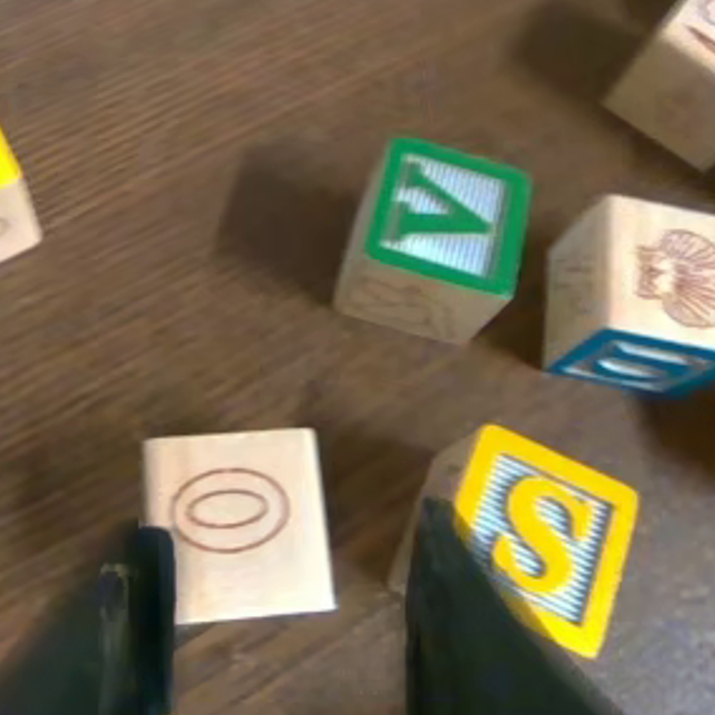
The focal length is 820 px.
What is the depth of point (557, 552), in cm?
13.9
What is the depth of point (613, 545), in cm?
14.1
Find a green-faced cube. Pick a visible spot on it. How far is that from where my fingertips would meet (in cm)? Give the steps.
Where the fingertips would meet: pixel (251, 559), depth ≈ 9.5 cm
Green-faced cube: pixel (441, 220), depth ≈ 16.4 cm
Forward = object depth - fingertip depth = 16.4 - 9.5 = 6.9 cm
Right of the fingertips ≈ 3.7 cm
Down from the fingertips ≈ -4.4 cm
Distance = √(forward² + right² + down²) = √(6.9² + 3.7² + (-4.4)²) = 9.0 cm
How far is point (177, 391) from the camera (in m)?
0.176
